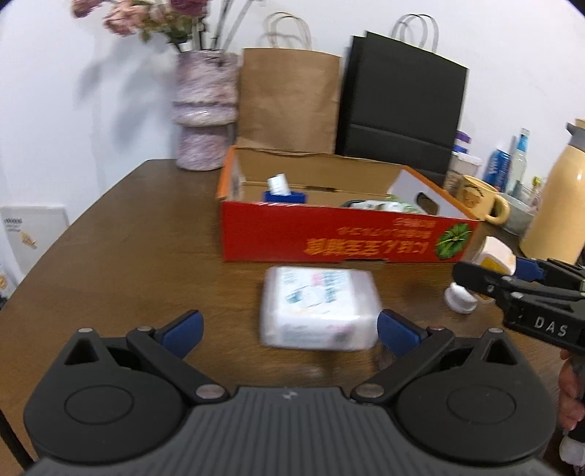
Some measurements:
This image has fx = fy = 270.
Prompt: Camera distance of the spot at pixel [78, 258]?
[A] 246 millimetres
[B] 535 millimetres
[C] 363 millimetres
[D] 788 millimetres
Response: A

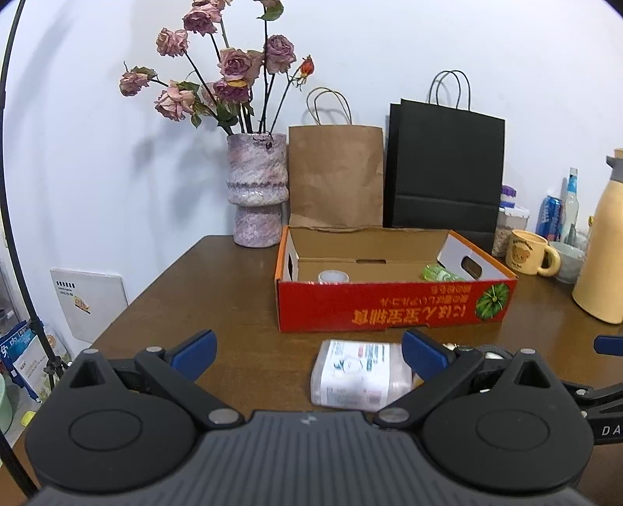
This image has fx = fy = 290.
Prompt: Camera distance of the spot at pixel [311, 148]?
[A] 373 millimetres
[B] 598 millimetres
Response: B

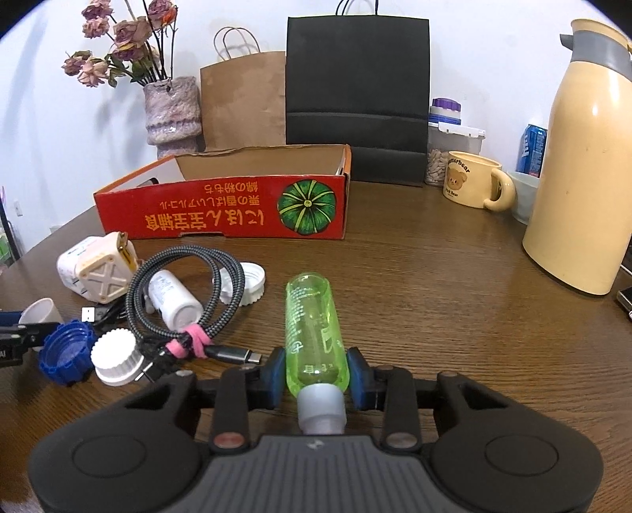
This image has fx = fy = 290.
Prompt: Camera distance of the spot at pixel [331, 51]?
[A] 834 millimetres
[B] 390 millimetres
Response: B

